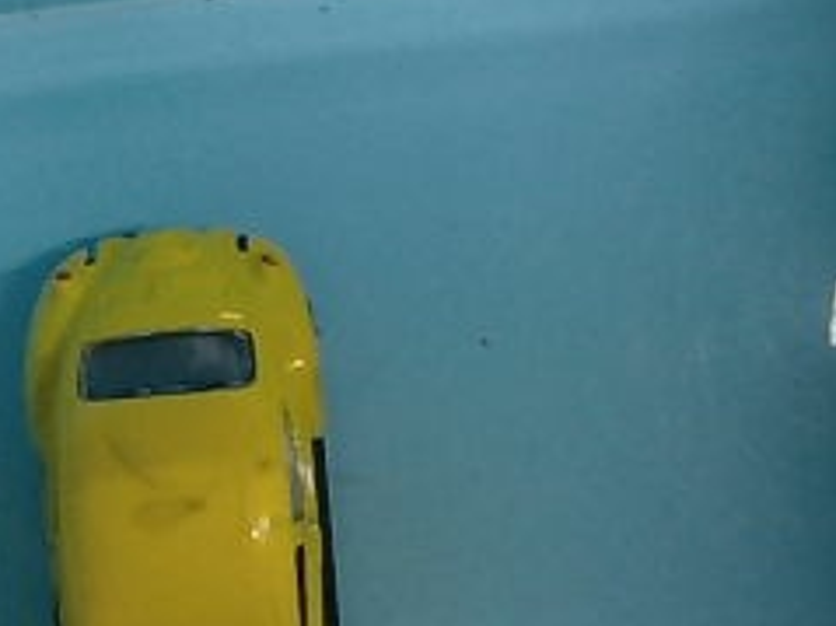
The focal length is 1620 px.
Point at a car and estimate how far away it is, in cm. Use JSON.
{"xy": [173, 340], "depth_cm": 24.7}
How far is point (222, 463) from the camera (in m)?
0.24
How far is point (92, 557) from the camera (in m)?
0.24
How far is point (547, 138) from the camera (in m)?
0.28
